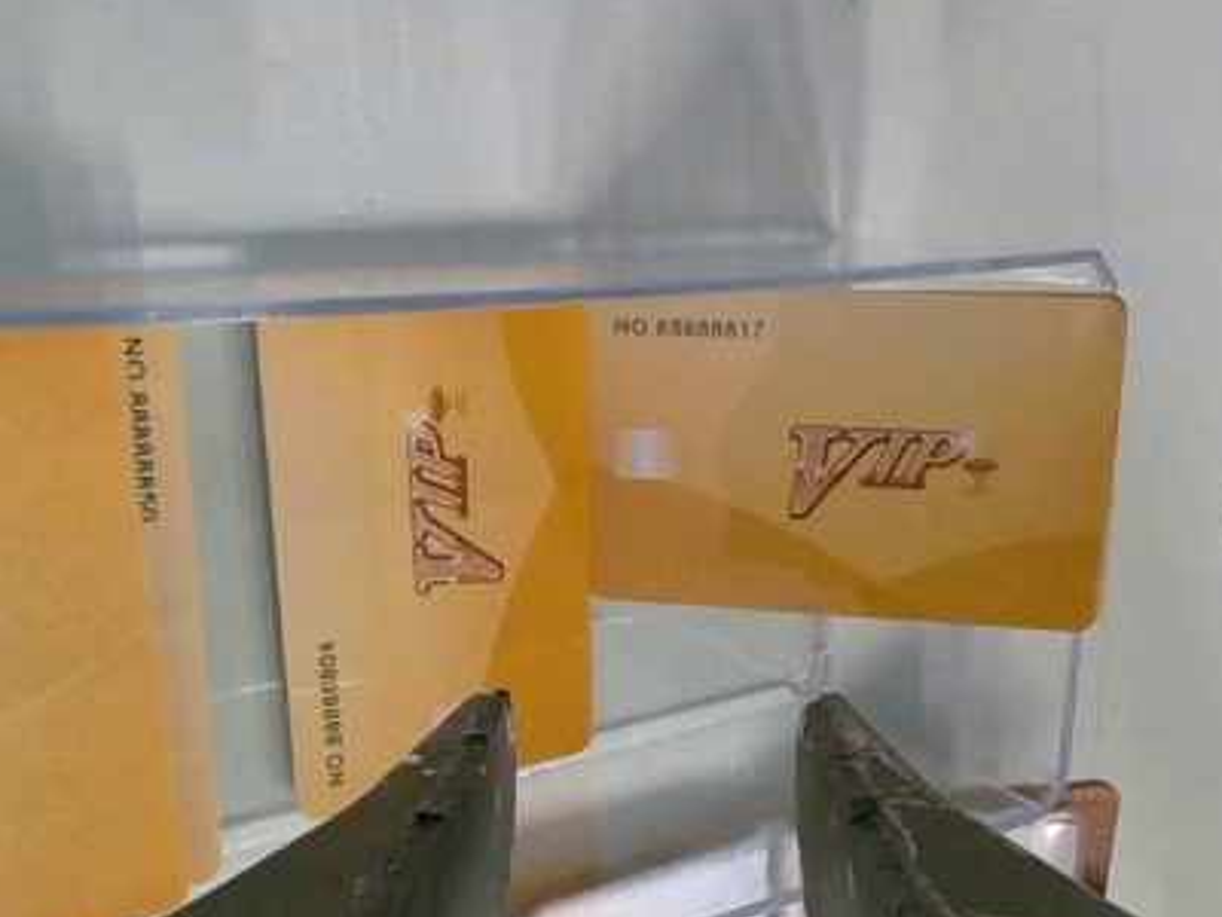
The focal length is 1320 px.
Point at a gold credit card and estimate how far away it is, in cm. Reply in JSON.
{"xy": [417, 405], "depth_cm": 20.5}
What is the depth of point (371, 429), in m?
0.202
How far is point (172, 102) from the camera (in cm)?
17.8
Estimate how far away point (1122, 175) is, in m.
0.288
